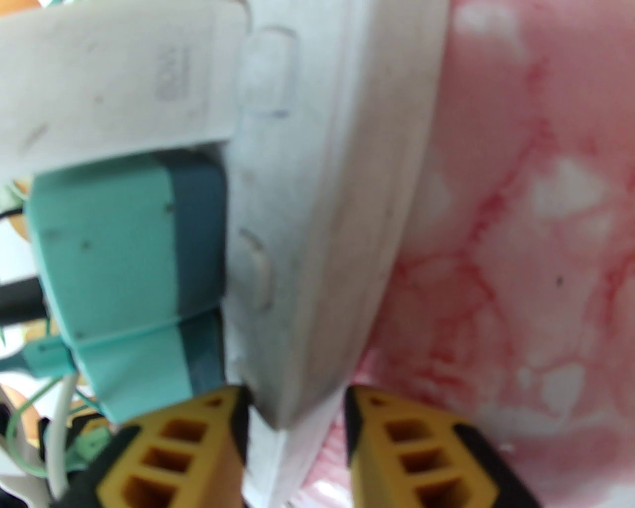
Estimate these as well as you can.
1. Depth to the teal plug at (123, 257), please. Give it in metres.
0.063 metres
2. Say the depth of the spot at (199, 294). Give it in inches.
3.2 inches
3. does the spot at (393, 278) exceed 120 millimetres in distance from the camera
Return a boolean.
false
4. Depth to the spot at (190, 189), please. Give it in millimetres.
67 millimetres
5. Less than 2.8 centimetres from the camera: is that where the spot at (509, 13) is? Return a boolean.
false
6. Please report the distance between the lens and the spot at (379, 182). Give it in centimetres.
5.6 centimetres
